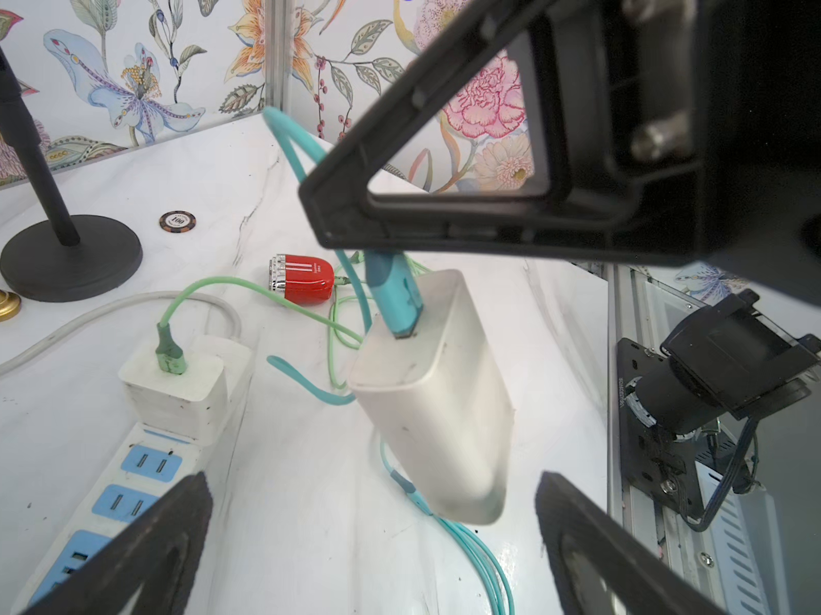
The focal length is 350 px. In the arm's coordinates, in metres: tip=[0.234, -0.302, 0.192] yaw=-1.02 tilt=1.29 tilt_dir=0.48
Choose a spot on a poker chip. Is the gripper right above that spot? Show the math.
Poker chip: pixel (176, 221)
Spot straight below the gripper: (375, 494)
Error right in the picture ≈ -0.211 m
Error up in the picture ≈ 0.339 m
Picture right, in the arm's axes = (cos(yaw), sin(yaw)) = (cos(-1.02), sin(-1.02)) = (0.523, -0.852)
Picture up, in the arm's axes = (-sin(yaw), cos(yaw)) = (0.852, 0.523)
Move = error right × picture right + error up × picture up = -0.211 × (0.523, -0.852) + 0.339 × (0.852, 0.523) = (0.178, 0.357) m
Goal = tip + move = (0.234, -0.302) + (0.178, 0.357) = (0.412, 0.055) m
Length of the move = √(0.178² + 0.357²) = 0.399 m
Lined up (within 0.02 m)? 0.399 ≥ 0.02, so no
